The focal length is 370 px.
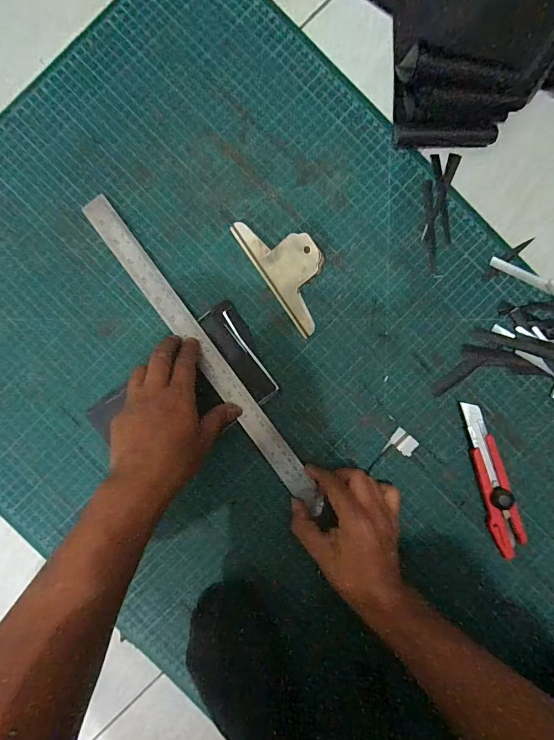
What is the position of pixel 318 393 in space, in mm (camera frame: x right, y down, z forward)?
(47, 26, 409)

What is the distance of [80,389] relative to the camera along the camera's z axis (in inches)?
16.12

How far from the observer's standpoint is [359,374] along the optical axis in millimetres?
409

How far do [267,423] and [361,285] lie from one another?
7.22 inches

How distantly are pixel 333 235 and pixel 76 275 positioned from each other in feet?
0.941

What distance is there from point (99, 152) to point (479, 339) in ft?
1.509

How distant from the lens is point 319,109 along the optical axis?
1.302 ft

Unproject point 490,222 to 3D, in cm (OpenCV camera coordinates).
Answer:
(23.4, -16.2, 40.3)

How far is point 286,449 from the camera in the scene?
40.0cm

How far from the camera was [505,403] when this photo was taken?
15.93 inches

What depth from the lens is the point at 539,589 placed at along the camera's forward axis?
1.342 feet

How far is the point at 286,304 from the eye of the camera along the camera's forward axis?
39.5 centimetres

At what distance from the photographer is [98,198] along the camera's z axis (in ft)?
1.290

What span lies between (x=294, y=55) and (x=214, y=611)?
612 millimetres

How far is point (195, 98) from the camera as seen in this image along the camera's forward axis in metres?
0.396

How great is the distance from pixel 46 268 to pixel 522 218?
526mm

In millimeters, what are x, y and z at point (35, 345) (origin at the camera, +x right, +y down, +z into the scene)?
(-267, -27, 406)

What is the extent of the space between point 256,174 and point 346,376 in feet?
0.794
